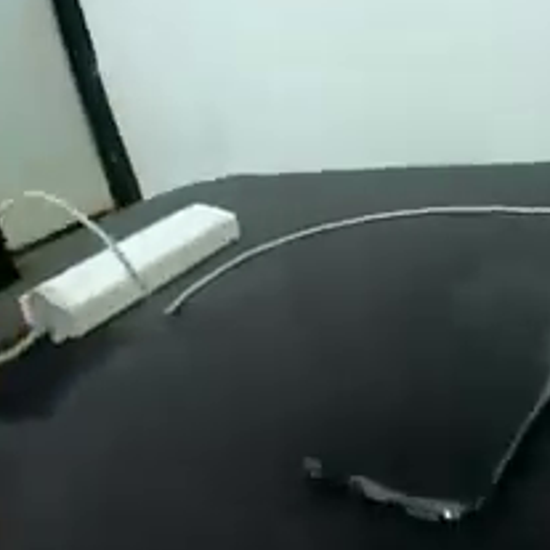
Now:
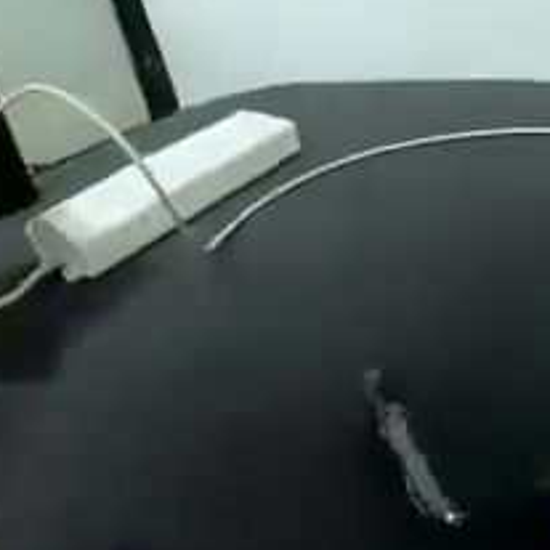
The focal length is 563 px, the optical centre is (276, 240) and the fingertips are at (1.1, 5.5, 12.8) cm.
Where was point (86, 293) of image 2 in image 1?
[69, 353]
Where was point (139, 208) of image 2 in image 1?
[112, 282]
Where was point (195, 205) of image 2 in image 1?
[157, 281]
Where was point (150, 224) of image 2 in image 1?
[121, 295]
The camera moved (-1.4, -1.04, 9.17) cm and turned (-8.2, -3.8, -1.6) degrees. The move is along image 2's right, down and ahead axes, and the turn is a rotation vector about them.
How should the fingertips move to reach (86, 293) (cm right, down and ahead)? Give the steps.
Same point in image 1: (69, 353)
Lens distortion: too large to triangulate
Depth ≈ 31.4 cm
Right of the camera ≈ -11.1 cm
Down from the camera ≈ 3.1 cm
From the fingertips = (right, down, depth) - fingertips = (-11.1, 3.1, 31.4) - (1.1, 5.5, 12.8) = (-12.2, -2.4, 18.6) cm
If I closed now, would that point be between the fingertips? no
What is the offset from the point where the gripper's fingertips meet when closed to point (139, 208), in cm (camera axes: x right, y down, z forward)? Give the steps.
Same point in image 1: (112, 282)
Lens distortion: too large to triangulate
Depth ≈ 34.9 cm
Right of the camera ≈ -8.7 cm
Down from the camera ≈ -2.0 cm
From the fingertips = (right, down, depth) - fingertips = (-8.7, -2.0, 34.9) - (1.1, 5.5, 12.8) = (-9.8, -7.5, 22.1) cm
If I closed now, would that point be between the fingertips? no
